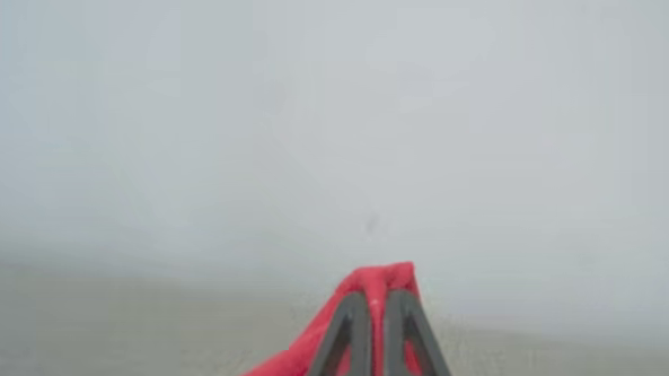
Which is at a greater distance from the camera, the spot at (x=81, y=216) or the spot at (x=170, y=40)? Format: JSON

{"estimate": "spot at (x=81, y=216)"}

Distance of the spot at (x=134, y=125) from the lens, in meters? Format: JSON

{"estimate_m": 0.546}

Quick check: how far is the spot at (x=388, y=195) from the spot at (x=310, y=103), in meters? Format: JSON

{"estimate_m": 0.099}

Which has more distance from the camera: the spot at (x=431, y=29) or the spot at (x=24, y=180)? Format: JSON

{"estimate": "spot at (x=24, y=180)"}

